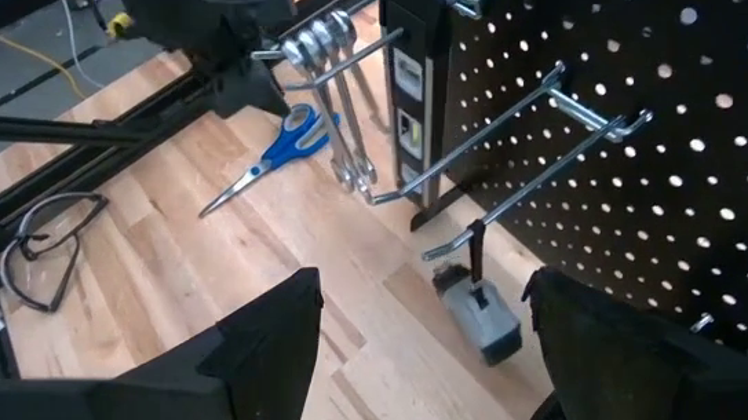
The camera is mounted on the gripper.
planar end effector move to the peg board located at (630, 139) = 11.2 cm right, 0.9 cm up
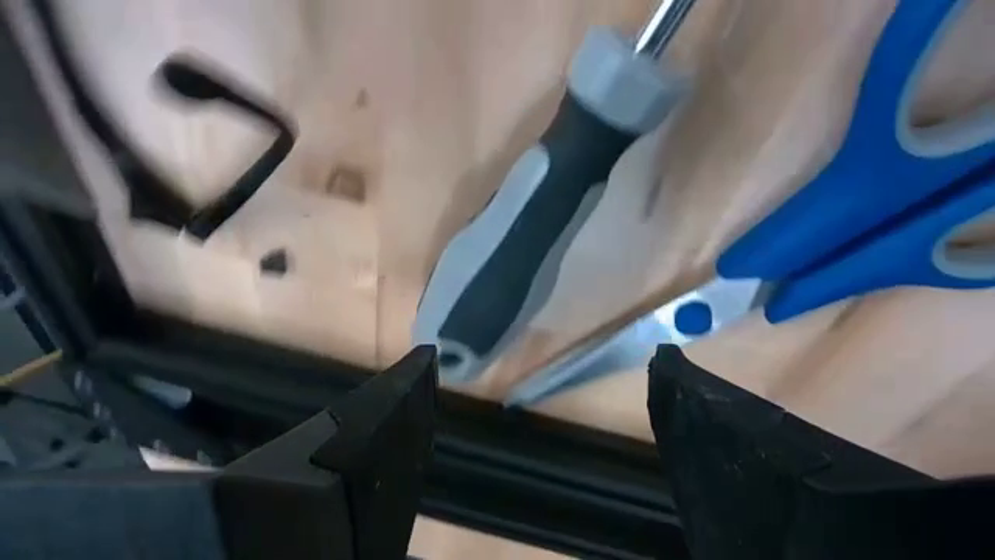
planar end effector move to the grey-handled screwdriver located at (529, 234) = 0.4 cm left, 2.8 cm up
